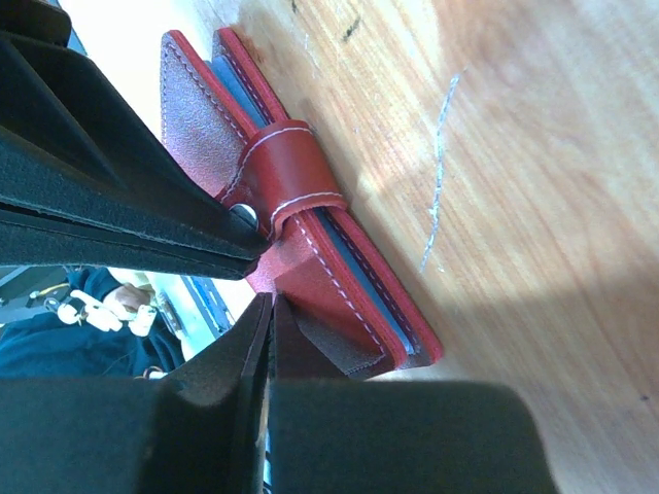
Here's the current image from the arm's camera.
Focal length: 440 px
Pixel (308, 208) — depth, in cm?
about 10.2 cm
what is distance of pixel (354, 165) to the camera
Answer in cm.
about 10.1 cm
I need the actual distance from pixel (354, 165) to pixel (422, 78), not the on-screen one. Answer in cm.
about 3.0 cm
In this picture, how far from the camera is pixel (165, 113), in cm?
about 13.3 cm
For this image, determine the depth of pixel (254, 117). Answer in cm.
about 11.2 cm
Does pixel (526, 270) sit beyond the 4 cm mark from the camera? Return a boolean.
true
